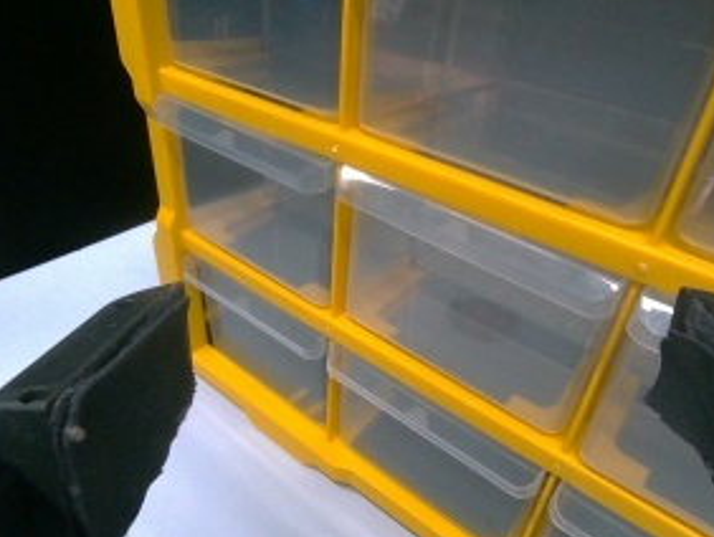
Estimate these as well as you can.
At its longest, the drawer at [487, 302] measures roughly 0.111 m.
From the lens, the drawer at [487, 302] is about 0.212 m away.
